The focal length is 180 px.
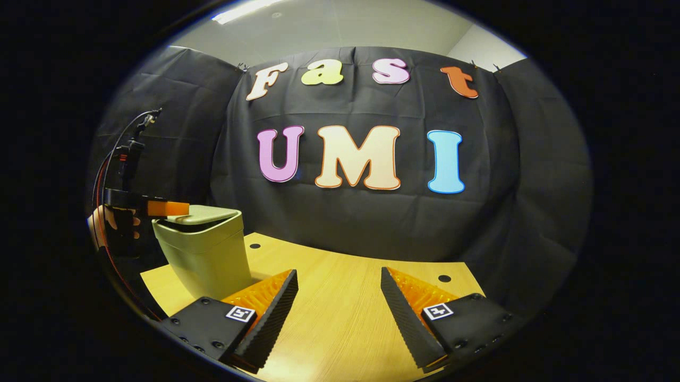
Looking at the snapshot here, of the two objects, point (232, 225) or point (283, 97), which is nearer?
point (232, 225)

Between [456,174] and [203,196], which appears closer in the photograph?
[456,174]

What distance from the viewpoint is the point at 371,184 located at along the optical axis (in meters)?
0.711

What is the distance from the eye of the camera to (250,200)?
913 millimetres

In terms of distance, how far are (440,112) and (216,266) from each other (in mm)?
994

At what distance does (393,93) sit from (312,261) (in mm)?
934

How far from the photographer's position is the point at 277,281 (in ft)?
0.404

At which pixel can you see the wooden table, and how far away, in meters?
(345, 313), 0.396 meters

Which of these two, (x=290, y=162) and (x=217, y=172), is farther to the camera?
(x=217, y=172)

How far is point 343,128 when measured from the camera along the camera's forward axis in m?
0.707

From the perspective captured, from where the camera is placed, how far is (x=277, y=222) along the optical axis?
2.919ft

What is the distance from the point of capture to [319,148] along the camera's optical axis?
2.468 ft

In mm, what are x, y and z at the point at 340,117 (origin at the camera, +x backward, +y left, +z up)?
(-706, -17, 470)

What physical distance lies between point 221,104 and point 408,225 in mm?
1420

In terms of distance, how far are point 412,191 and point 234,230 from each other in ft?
2.120

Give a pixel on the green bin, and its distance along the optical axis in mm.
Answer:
(204, 249), 259 mm

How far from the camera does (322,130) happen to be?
0.735 meters

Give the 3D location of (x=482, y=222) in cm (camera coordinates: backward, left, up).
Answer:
(-59.7, -66.8, -7.4)

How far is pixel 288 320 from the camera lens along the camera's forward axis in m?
0.349
